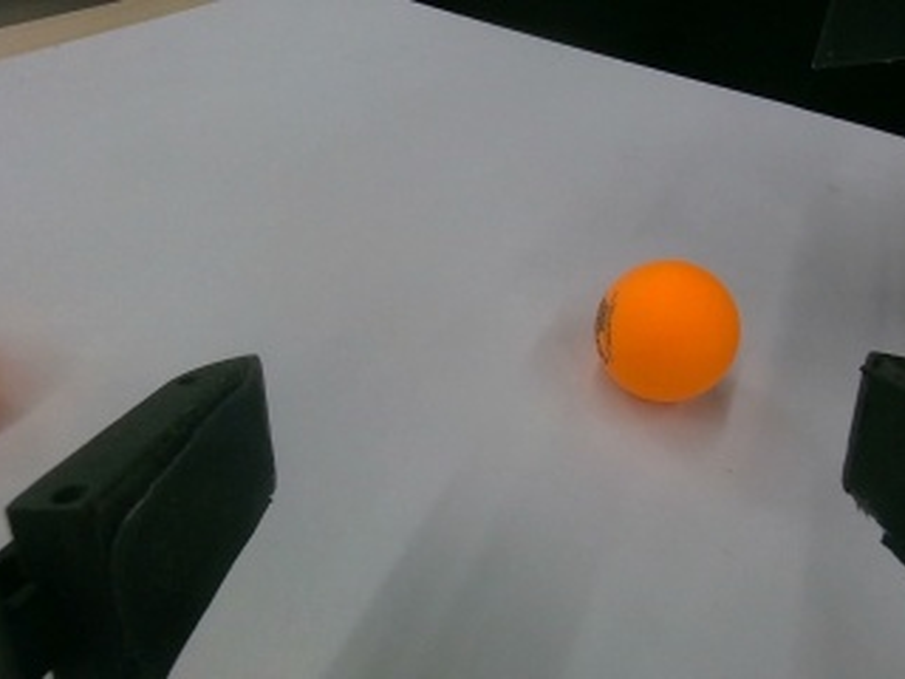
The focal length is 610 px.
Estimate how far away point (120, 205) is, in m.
0.227
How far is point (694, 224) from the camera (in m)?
0.254
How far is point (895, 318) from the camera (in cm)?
22.4
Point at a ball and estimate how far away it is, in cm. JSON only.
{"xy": [668, 329], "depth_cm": 15.7}
